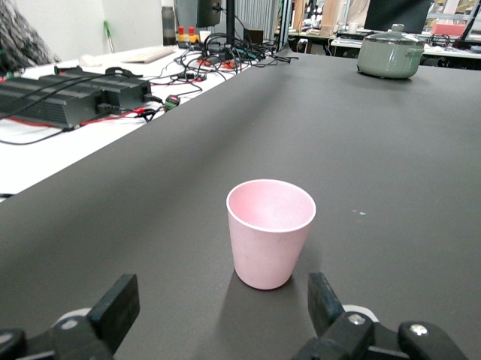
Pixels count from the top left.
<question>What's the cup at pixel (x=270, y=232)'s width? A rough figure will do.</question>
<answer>6 cm</answer>
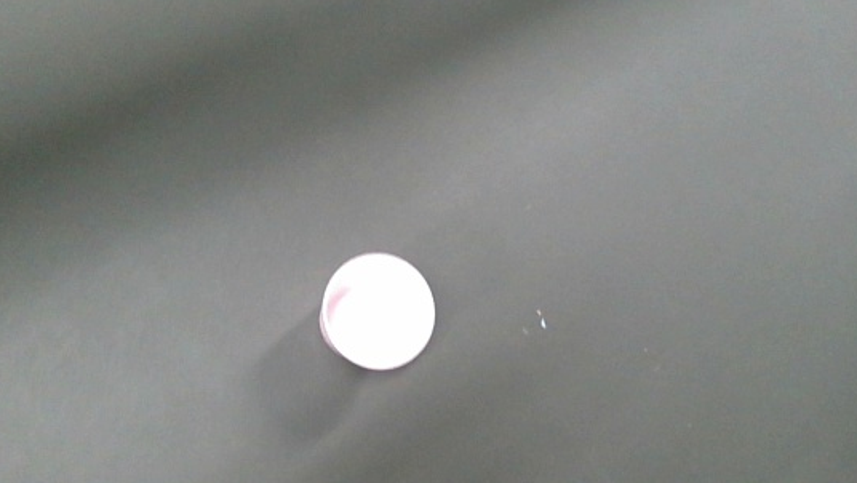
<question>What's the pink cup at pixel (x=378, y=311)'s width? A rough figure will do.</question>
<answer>8 cm</answer>
